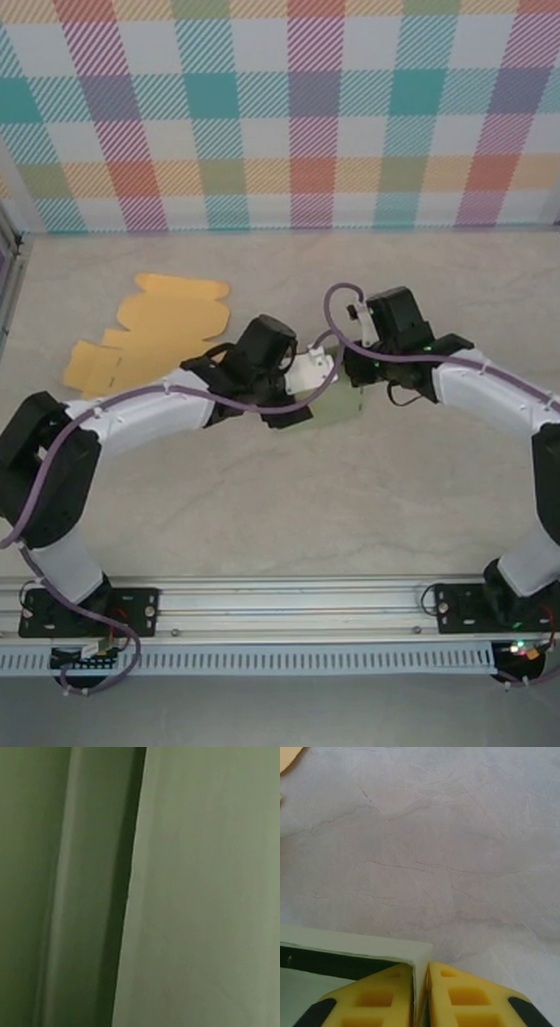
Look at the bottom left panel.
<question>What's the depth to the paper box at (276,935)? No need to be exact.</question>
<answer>8 centimeters</answer>
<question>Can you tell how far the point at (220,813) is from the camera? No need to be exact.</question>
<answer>8 centimeters</answer>
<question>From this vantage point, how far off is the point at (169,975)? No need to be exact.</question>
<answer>8 centimeters</answer>
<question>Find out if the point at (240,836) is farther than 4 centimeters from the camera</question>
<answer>yes</answer>
